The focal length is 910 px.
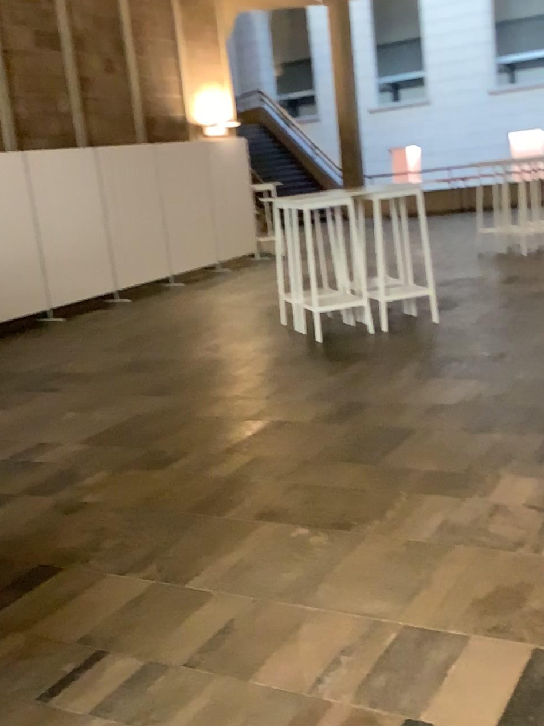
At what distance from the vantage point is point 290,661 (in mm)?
2741

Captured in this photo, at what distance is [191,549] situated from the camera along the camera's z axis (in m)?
3.61

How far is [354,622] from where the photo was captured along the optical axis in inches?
115

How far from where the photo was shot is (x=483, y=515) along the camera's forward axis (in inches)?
142

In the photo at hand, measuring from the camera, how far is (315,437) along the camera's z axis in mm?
4816

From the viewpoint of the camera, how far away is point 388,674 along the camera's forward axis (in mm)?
2616

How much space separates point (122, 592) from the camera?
330 centimetres

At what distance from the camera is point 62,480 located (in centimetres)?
452

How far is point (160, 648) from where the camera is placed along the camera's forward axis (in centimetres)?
290
